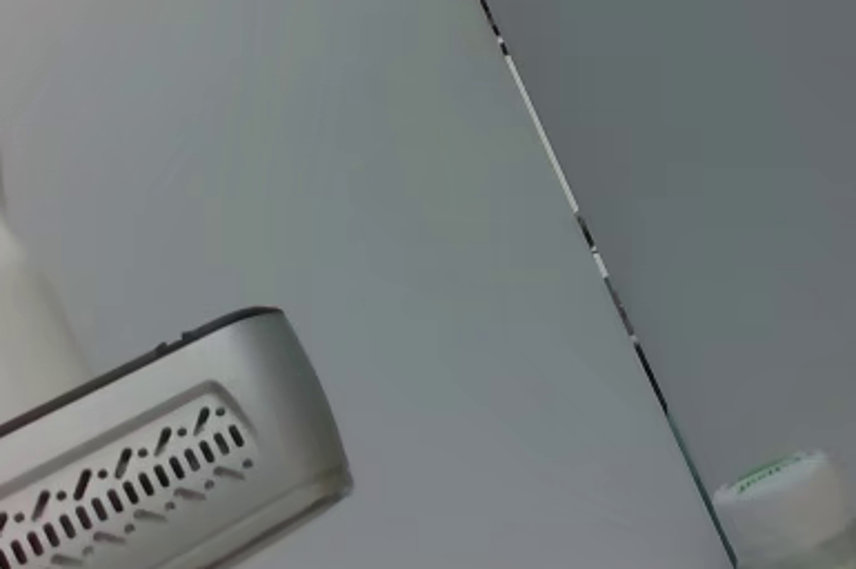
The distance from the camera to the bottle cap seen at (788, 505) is 12.9 inches.
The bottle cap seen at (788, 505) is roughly 1.2 inches across.
